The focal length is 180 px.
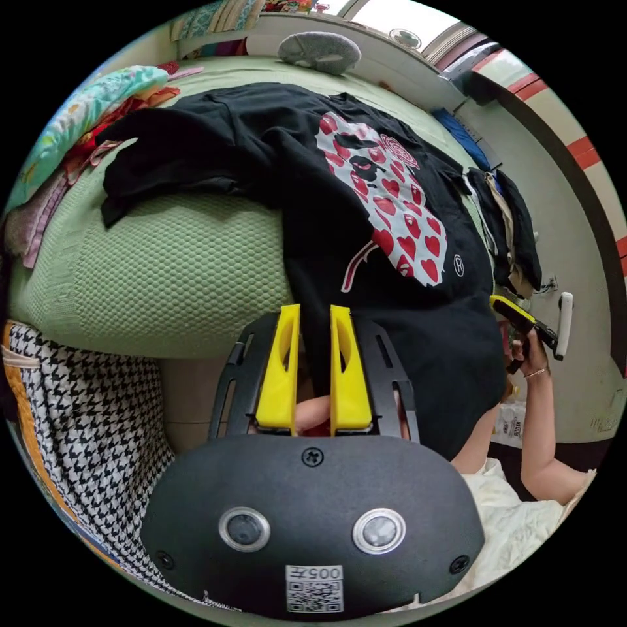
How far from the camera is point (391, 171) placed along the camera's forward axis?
0.251m

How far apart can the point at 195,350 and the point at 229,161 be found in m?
0.234

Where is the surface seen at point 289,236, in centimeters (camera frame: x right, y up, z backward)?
(-2.9, 8.8, -18.6)

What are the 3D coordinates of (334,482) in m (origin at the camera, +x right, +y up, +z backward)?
(0.005, -0.048, -0.041)

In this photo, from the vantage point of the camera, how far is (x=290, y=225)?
18.4 cm

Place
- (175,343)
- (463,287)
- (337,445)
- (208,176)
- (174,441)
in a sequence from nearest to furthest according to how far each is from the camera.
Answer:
(337,445) → (208,176) → (175,343) → (463,287) → (174,441)

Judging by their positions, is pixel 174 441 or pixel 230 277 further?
pixel 174 441

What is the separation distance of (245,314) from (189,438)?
2.174 feet

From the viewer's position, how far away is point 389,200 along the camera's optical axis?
24.2 cm

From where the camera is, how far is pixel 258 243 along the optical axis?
181mm

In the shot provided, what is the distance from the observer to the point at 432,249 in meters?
0.258

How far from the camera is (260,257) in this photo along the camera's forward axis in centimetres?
18.3

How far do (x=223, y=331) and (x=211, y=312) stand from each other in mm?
27

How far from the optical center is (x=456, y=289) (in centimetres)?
27.7

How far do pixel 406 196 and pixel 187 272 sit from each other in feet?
1.157

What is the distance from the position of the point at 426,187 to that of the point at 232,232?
40.5 centimetres

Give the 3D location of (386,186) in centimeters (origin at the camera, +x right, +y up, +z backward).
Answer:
(11.9, 21.9, -24.7)

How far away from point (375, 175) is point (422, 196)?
0.113m

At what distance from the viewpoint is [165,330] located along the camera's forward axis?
0.163 metres

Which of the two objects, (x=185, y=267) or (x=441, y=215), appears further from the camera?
(x=441, y=215)

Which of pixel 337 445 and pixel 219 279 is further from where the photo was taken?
pixel 219 279

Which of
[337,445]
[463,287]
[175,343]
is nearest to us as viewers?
[337,445]

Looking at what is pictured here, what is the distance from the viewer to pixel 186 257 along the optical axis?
15.5cm
